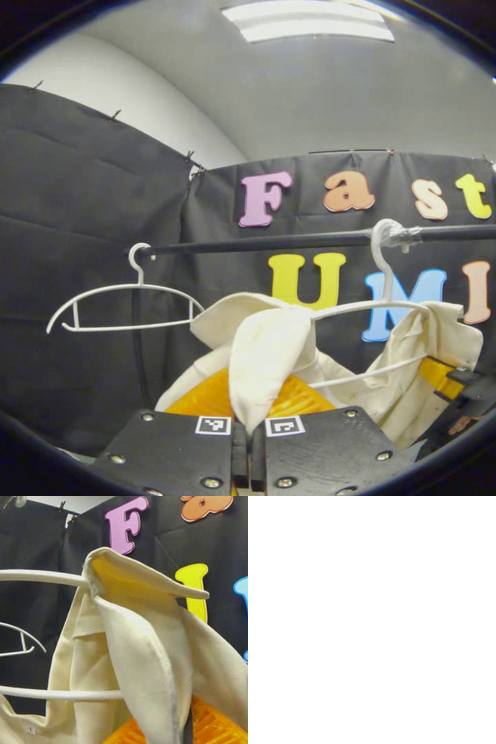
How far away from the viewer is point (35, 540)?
1.094m

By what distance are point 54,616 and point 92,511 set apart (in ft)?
2.194

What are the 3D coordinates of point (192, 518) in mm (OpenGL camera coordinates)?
(235, 423, -685)

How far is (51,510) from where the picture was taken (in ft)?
3.724

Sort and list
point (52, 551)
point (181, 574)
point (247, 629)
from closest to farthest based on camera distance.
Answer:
point (247, 629) → point (181, 574) → point (52, 551)

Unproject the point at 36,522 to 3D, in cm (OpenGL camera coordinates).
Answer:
(-55.5, 61.4, -108.5)

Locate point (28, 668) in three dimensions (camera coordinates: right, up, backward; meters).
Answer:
(-0.544, -0.303, -1.097)

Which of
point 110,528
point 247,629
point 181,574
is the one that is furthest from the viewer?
point 110,528

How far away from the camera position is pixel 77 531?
3.633 ft

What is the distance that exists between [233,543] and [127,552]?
0.440m

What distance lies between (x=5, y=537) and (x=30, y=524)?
0.177 meters

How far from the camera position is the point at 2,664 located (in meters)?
1.066

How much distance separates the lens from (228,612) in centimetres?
58.4

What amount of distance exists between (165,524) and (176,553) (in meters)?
0.161

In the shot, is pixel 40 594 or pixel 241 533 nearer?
pixel 241 533

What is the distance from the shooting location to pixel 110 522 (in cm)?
94.9

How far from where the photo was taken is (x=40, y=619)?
3.528ft

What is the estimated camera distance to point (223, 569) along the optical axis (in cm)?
60.2

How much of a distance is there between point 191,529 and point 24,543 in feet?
2.940

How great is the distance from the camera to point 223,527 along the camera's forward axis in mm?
608

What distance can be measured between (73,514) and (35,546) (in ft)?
1.122

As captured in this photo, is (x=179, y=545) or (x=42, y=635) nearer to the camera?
(x=179, y=545)

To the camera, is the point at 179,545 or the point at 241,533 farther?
the point at 179,545
